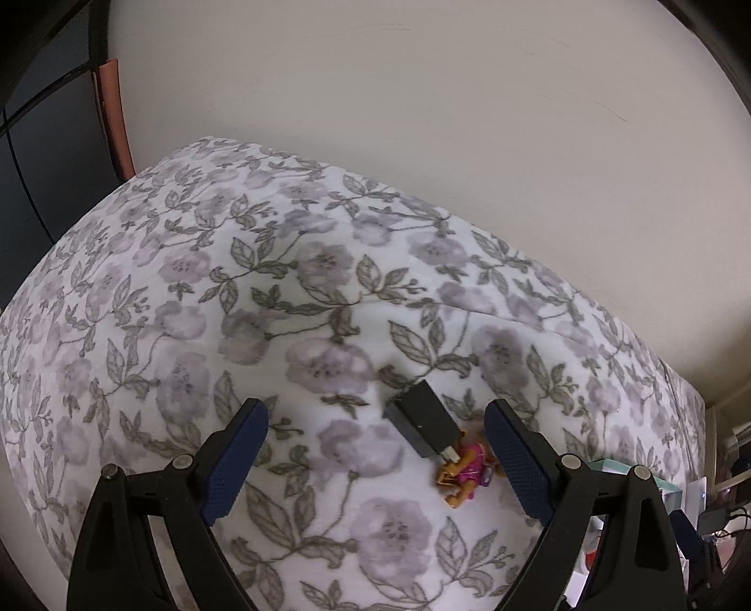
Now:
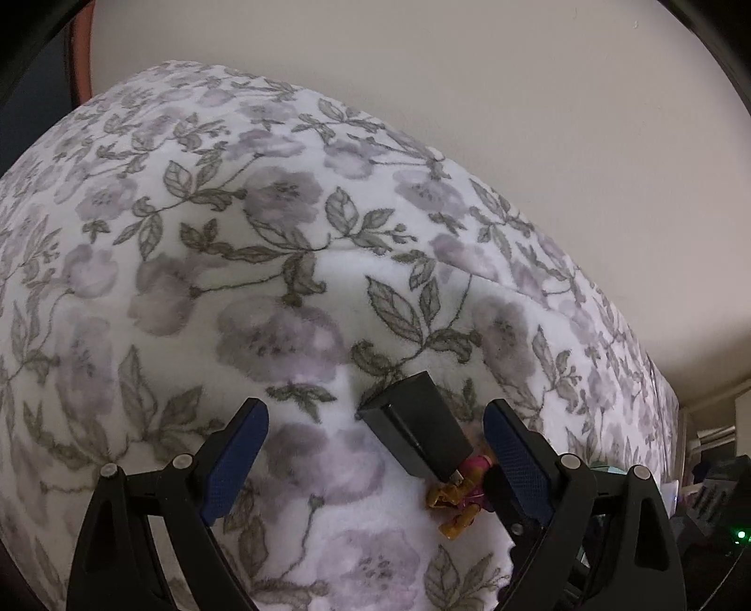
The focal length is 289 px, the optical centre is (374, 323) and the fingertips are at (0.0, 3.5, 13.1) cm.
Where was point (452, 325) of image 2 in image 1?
[454, 351]
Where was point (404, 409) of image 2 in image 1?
[414, 410]
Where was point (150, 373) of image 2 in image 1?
[239, 389]
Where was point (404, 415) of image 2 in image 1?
[415, 414]
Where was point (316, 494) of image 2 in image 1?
[353, 470]
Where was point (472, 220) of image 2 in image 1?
[473, 266]
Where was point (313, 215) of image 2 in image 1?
[348, 278]
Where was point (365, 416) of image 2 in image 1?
[389, 415]
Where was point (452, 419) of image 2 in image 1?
[449, 417]
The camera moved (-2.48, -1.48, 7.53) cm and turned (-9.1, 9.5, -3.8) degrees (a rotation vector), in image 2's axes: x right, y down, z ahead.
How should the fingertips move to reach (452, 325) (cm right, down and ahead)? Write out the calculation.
In image 1: (454, 351)
Lens distortion: small
Without the rotation = (454, 351) rotated by (9.1, -9.5, 3.8) degrees = (404, 308)
Shift in x = 404 - 452 = -48 px
Pixels from centre = 404 - 374 = 30 px
Depth = (focal length * move right - pixels from centre * move ahead) / shift = (289 * (-2.48) - 30 * 7.53) / (-48) = (-716.72 - 225.9) / (-48) = -942.62 / (-48) = 19.6 cm
Right of the camera = (x - centre x) * depth / focal length = (452 - 374) * 19.6 / 289 = 5.3 cm
Down from the camera = (y - centre y) * depth / focal length = (325 - 323) * 19.6 / 289 = 0.1 cm
Offset = (right, down, depth) - fingertips = (5.3, 0.1, 19.6) - (0.0, 3.5, 13.1) = (5.3, -3.4, 6.5) cm
Between the fingers? no
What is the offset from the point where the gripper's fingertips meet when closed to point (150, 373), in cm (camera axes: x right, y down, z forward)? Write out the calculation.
In image 1: (239, 389)
Lens distortion: too large to triangulate
Estimated depth: about 12.2 cm
Right of the camera: about -12.3 cm
Down from the camera: about 2.8 cm
Offset = (right, down, depth) - fingertips = (-12.3, 2.8, 12.2) - (0.0, 3.5, 13.1) = (-12.3, -0.7, -0.9) cm
Between the fingers? no
